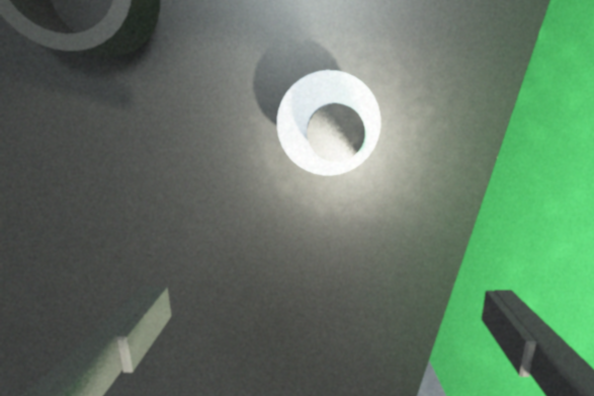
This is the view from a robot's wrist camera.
[INFO] gripper lateral delta to the roll of tape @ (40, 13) (cm): 21.6 left
[INFO] fingertips → the bottle (cm): 9.7
[INFO] the roll of tape up/down from approach axis (gripper frame) (cm): 11.5 up
[INFO] the roll of tape ahead of fingertips along the gripper's axis (cm): 19.3
